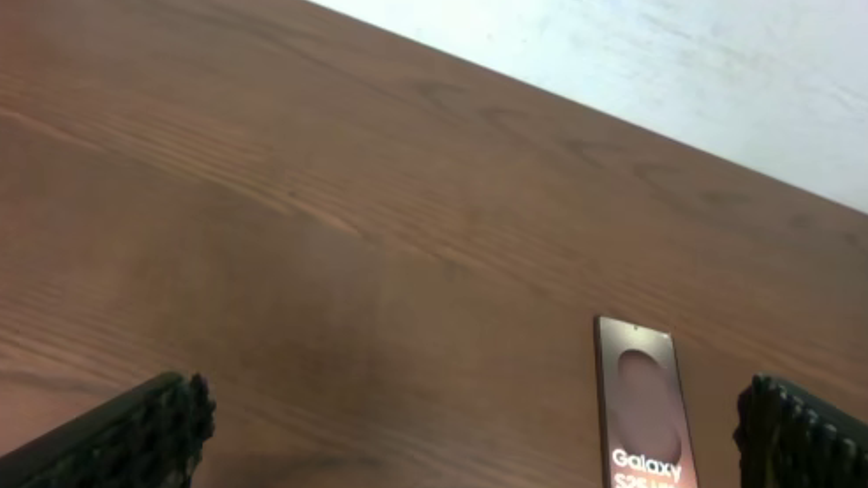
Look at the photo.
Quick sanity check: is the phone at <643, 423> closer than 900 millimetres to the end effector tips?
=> Yep.
